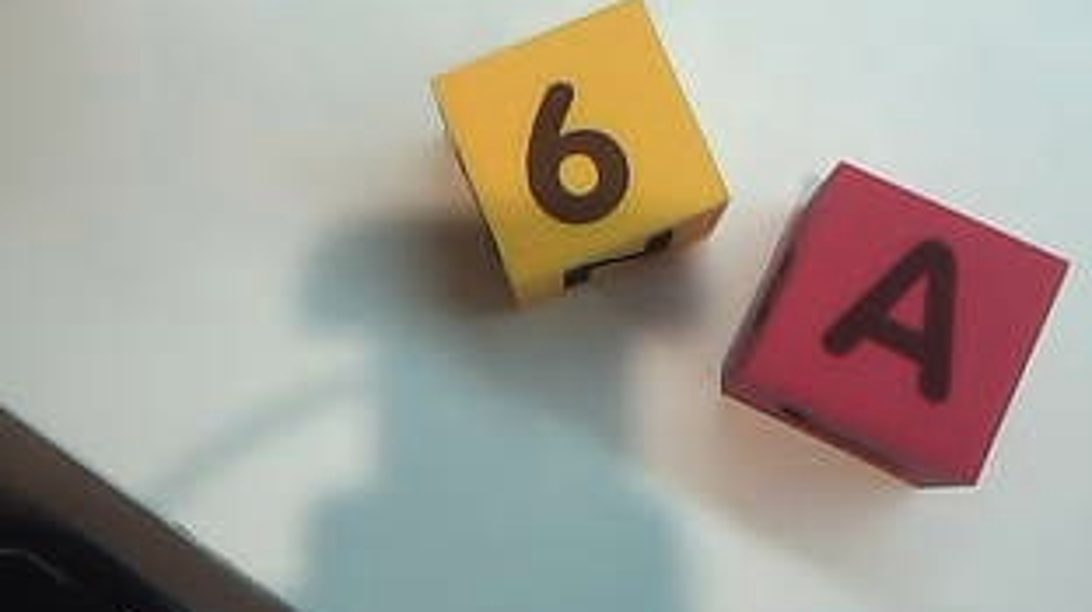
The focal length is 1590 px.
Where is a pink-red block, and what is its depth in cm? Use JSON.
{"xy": [897, 316], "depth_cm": 32.8}
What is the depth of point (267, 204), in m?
0.395
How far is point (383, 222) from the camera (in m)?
0.392
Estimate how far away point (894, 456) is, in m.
0.339
